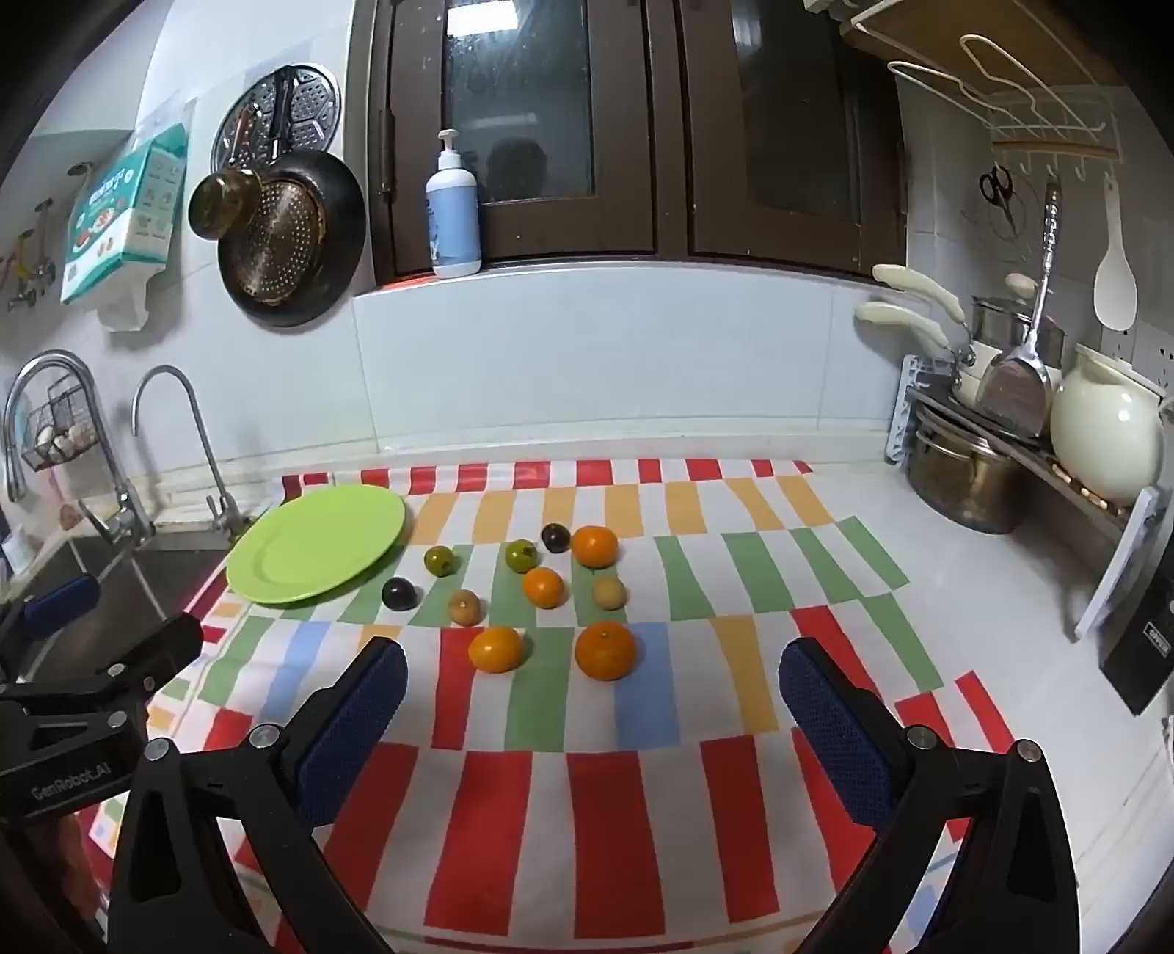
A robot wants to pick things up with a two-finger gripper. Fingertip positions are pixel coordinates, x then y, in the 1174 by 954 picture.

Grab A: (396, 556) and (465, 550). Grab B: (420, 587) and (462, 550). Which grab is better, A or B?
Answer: B

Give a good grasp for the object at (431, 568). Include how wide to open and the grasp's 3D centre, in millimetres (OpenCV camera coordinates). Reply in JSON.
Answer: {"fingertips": [[404, 569], [478, 564]], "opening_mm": 70, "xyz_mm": [-136, 55, 386]}

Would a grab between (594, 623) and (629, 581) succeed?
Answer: Yes

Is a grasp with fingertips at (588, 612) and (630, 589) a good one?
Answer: Yes

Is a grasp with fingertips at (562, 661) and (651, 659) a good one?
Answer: Yes

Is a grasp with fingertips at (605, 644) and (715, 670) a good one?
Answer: No

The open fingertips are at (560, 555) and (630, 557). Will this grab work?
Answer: Yes

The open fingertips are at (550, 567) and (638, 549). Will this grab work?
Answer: Yes

